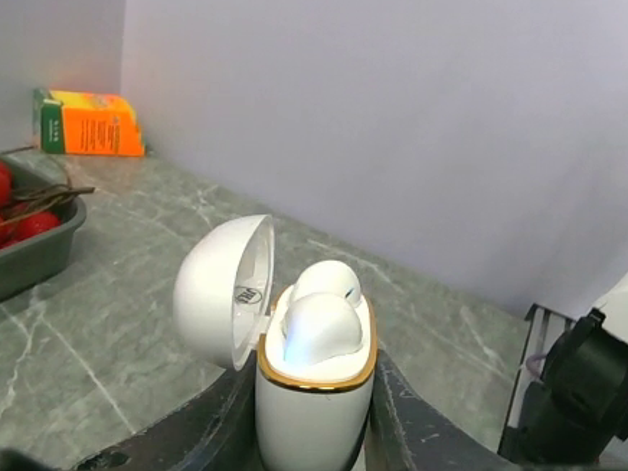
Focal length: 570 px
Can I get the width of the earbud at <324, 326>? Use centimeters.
Around 1.3 cm across.

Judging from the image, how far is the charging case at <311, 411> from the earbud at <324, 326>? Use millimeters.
Best guess: 14 mm.

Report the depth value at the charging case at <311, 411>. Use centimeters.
Depth: 9.4 cm.

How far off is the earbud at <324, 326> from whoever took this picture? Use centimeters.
Close to 9.5 cm.

